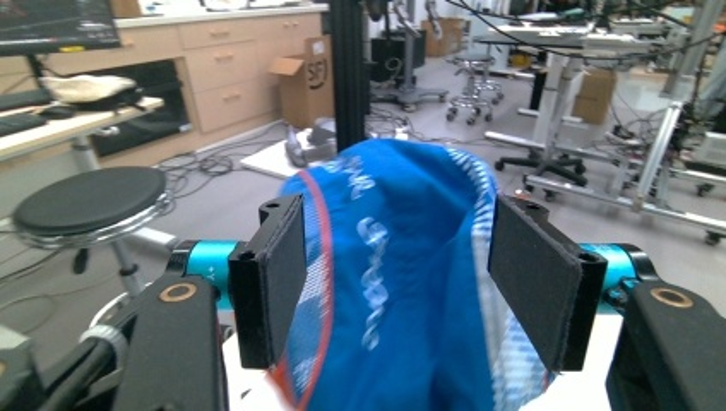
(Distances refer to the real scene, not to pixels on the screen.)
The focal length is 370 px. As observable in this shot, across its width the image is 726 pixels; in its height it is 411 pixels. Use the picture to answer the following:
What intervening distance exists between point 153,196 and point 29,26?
35.68 inches

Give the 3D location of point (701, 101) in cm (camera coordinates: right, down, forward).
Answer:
(199.7, -61.1, 218.1)

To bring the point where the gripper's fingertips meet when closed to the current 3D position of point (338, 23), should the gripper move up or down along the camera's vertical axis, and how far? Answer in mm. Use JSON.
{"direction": "up", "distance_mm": 558}

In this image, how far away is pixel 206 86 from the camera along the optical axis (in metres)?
2.525

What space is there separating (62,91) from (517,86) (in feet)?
13.306

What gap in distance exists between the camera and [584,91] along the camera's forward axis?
2862mm

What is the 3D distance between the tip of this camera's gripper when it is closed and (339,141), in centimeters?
122.3

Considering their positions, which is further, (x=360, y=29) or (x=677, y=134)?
(x=677, y=134)

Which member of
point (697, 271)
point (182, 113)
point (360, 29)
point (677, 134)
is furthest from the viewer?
point (182, 113)

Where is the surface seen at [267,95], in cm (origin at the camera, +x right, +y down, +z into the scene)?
(-75.8, -87.8, 295.9)

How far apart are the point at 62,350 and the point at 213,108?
1.845m

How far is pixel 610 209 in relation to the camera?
1.812 m

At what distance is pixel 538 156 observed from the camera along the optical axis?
2.271 m

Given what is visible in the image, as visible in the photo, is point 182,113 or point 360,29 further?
point 182,113

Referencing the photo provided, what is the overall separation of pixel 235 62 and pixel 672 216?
270.0 centimetres

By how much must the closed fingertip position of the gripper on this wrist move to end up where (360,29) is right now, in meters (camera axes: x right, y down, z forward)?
(-0.018, -0.547, 1.028)

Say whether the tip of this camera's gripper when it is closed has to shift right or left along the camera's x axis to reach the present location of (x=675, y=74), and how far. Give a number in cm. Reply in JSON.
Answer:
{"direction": "right", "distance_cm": 128.1}

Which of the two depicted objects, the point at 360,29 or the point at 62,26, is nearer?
the point at 360,29

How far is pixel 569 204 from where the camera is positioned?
1862 millimetres

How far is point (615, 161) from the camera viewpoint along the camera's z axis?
212.8 cm

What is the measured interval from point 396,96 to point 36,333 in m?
3.029

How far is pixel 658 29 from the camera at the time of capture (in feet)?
5.668

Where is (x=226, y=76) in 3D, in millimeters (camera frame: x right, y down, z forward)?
(-965, -915, 2627)

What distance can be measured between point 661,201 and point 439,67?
363.7 centimetres

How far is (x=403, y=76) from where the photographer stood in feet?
12.189

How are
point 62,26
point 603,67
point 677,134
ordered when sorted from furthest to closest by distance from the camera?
point 603,67
point 677,134
point 62,26

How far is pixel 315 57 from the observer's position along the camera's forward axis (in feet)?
8.718
